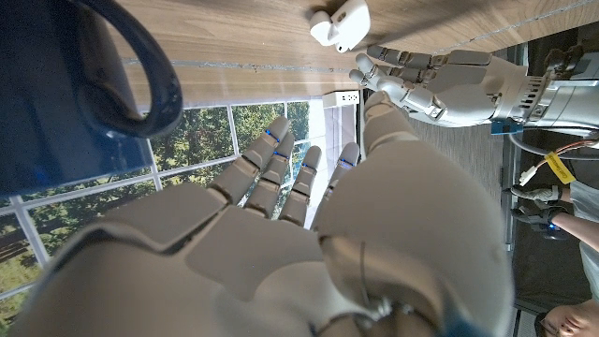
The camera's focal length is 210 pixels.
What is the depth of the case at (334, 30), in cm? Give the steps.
Real span ≈ 5.6 cm
Opposite edges: (314, 38), (369, 17)
Apparent span = √((369 - 314)² + (38 - 17)²) = 59 px
Distance from the camera = focal length × real span / apparent span = 210 × 5.6 / 59 = 19.9 cm
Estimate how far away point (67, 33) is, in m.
0.09
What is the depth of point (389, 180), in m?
0.06
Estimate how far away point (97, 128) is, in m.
0.10
